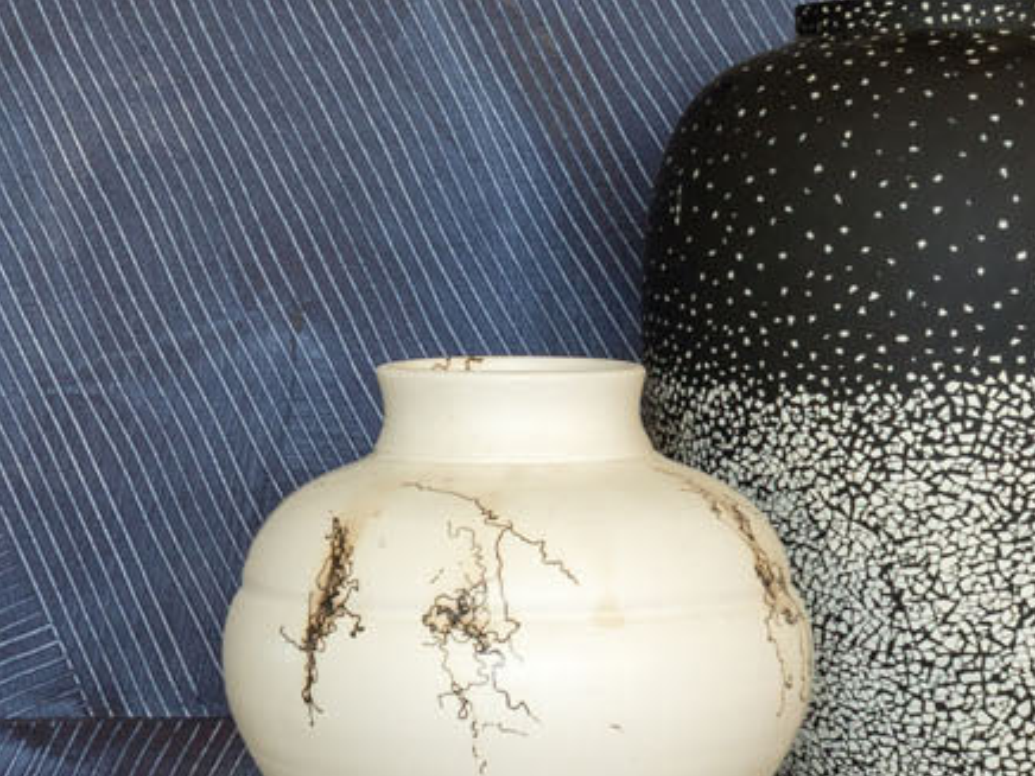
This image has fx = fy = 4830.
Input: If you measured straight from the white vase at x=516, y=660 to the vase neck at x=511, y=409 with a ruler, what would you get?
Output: roughly 0.12 metres
